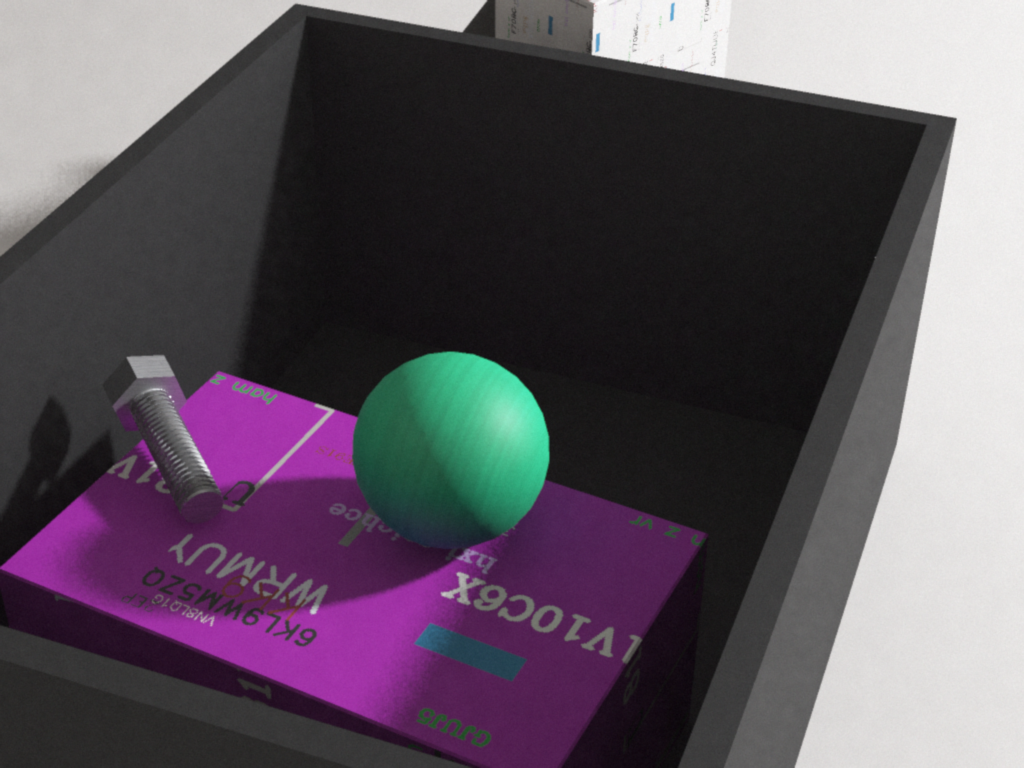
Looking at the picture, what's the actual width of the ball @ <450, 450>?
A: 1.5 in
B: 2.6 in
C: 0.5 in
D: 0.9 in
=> B
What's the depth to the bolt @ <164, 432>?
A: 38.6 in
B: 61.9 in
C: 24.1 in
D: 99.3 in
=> C
